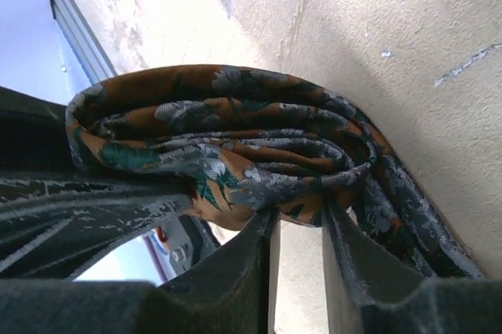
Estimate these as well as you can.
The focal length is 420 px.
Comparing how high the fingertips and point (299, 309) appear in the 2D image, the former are higher.
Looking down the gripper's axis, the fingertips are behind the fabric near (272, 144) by 0.6 centimeters.
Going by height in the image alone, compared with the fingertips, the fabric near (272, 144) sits higher.
